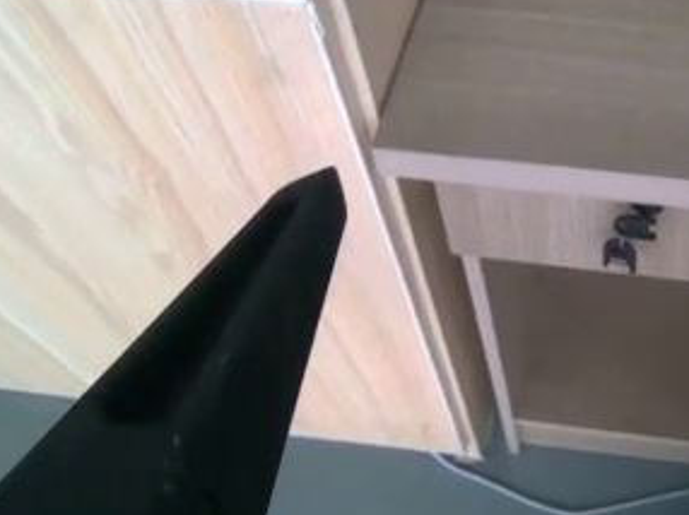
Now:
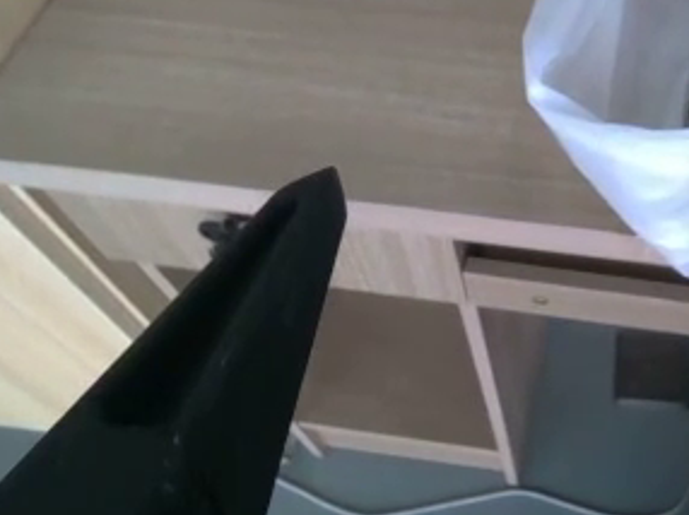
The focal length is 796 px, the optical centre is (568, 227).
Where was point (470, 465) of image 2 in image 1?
[677, 460]
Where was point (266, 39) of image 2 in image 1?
[657, 34]
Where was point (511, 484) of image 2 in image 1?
out of view
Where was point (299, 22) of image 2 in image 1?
[683, 17]
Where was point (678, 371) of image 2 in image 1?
out of view
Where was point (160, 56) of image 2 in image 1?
[557, 51]
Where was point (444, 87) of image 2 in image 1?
out of view
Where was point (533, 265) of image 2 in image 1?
out of view
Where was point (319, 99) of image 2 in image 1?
out of view
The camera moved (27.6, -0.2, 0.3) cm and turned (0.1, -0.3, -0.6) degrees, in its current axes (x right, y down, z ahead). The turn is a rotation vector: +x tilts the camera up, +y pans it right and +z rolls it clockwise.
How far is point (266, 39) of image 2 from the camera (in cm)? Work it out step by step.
Same point in image 1: (657, 34)
Lens distortion: small
Corrected for the turn = (657, 34) rotated by (-0.1, 0.3, 0.6) degrees = (663, 36)
Parallax in x = 663 - 266 = 397 px
Pixels from centre = 663 - 568 = 95 px
Depth = (focal length × move right - pixels from centre × move ahead) / parallax = (796 × 27.6 - 95 × 0.3) / 397 = (21969.6 - 28.5) / 397 = 21941.1 / 397 = 55.3 cm
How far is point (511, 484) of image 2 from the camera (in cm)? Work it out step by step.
Same point in image 1: out of view, so can't triangulate
Depth by eye ≈ 107.8 cm
